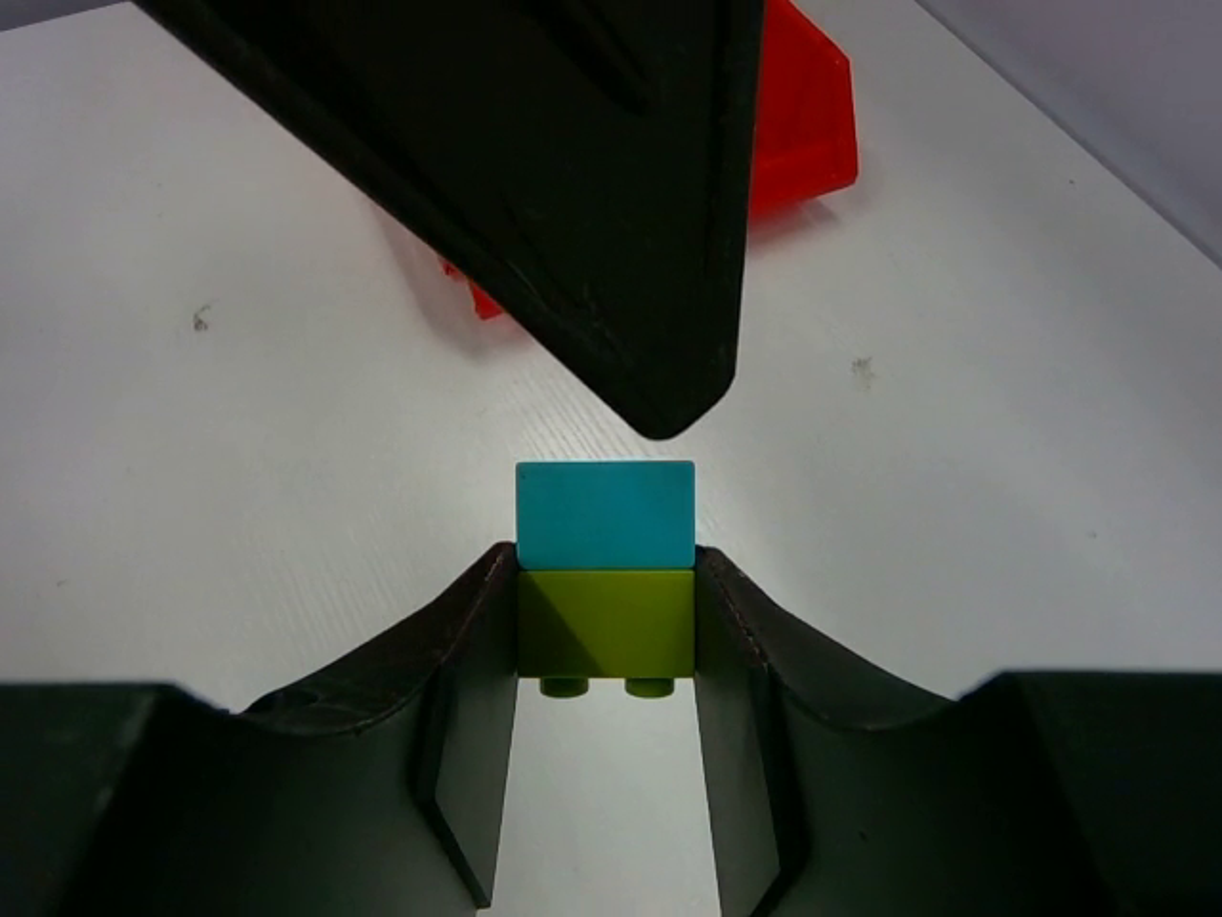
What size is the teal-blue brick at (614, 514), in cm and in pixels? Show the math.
Actual size: about 3.1 cm
Edge pixels: (518, 514), (694, 514)
Size in the image = 694 - 518 = 176 px
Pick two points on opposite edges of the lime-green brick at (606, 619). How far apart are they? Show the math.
Actual size: about 1.9 cm
Edge pixels: (606, 572), (606, 677)
Size in the image = 677 - 572 = 105 px
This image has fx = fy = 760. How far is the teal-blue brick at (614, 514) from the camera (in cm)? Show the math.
Distance from the camera = focal length * actual size / size in the image = 760 * 3.1 / 176 = 13.4 cm
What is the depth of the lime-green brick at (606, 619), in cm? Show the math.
Distance from the camera = focal length * actual size / size in the image = 760 * 1.9 / 105 = 13.8 cm
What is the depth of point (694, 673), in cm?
13.1
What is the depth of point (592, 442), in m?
0.378
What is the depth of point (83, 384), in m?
0.372
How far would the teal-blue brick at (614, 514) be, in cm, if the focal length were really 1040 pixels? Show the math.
Distance from the camera = focal length * actual size / size in the image = 1040 * 3.1 / 176 = 18.3 cm
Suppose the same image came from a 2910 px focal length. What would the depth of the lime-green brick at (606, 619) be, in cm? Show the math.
Distance from the camera = focal length * actual size / size in the image = 2910 * 1.9 / 105 = 52.7 cm
